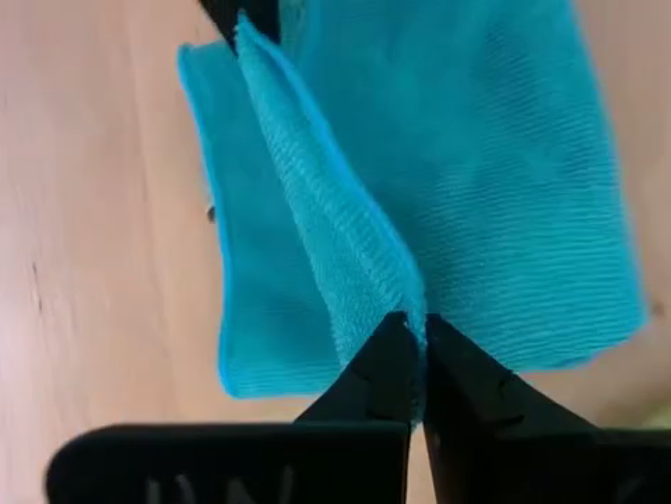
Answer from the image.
Query: For my depth test, please say which of point (62, 420) and point (267, 220) is the farther object.
Result: Point (62, 420).
Query: which one is more distant point (399, 405) or point (224, 415)
Result: Point (224, 415).
Query: Depth check: which is nearer the camera, point (508, 46) or point (193, 136)?
Result: Point (508, 46).
Query: how far away is point (193, 136) from point (62, 420)
Result: ~5.7 inches.
Query: Is the camera more than 10 inches away from point (670, 63)?
Result: No.
Query: Point (508, 46) from point (670, 63), distance?
Result: ~2.1 inches.
Query: how far point (399, 405) from point (224, 415)
Result: ~5.8 inches.
